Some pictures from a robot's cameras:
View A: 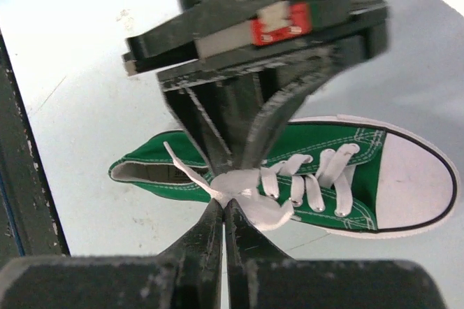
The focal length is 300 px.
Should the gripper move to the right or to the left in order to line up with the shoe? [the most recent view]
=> right
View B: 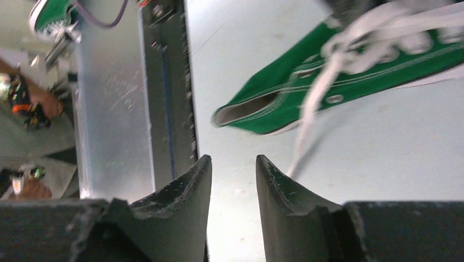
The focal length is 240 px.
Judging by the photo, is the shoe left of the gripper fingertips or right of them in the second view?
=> right
